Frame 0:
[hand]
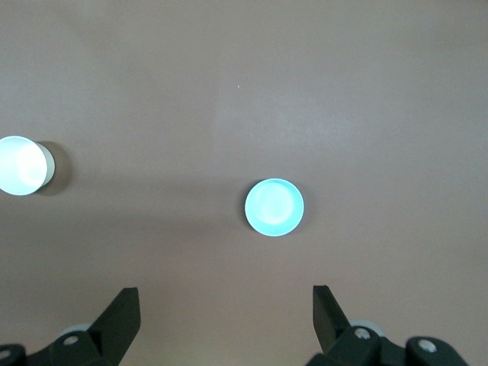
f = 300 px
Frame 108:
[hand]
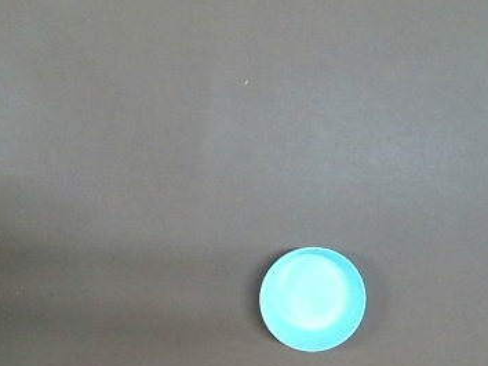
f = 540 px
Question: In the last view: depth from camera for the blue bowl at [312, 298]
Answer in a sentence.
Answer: The range from the camera to the blue bowl at [312, 298] is 0.632 m.

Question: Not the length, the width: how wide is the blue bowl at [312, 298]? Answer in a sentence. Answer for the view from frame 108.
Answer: The blue bowl at [312, 298] is roughly 0.123 m across.

